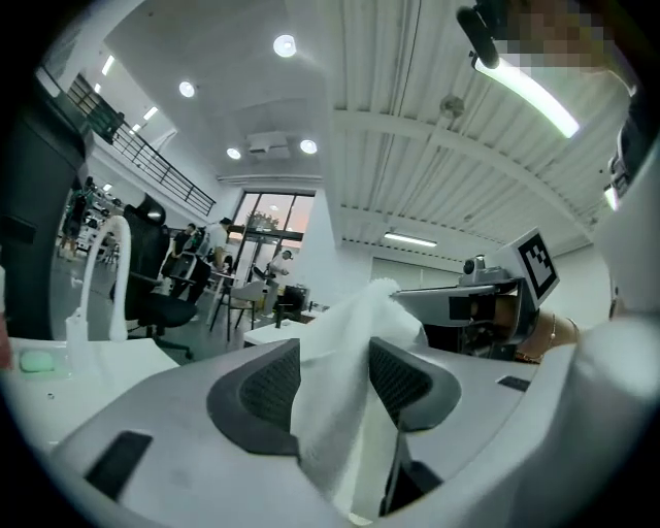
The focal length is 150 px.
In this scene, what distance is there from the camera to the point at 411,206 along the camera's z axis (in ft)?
8.604

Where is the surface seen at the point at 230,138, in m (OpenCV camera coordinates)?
(-3.632, -4.378, 3.977)

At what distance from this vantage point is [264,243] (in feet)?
17.947

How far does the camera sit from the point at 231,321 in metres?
2.177

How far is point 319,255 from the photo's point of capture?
4.925 metres

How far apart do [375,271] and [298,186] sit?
13.539ft

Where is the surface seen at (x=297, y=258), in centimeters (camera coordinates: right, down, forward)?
(-124.2, -17.3, 518.5)

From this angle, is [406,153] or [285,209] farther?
[285,209]

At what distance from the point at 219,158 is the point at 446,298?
7760 millimetres

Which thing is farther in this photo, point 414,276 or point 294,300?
point 414,276

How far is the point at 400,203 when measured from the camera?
262.1 cm

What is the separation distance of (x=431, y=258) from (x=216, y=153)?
8.791 m

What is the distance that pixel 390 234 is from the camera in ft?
10.318

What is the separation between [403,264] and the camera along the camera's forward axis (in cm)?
476.2

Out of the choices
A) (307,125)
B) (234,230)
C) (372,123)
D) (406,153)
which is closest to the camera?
(372,123)

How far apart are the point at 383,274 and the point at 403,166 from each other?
3.400 m

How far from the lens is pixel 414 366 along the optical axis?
67 millimetres

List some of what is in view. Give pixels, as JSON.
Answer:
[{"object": "towel", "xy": [356, 321]}]
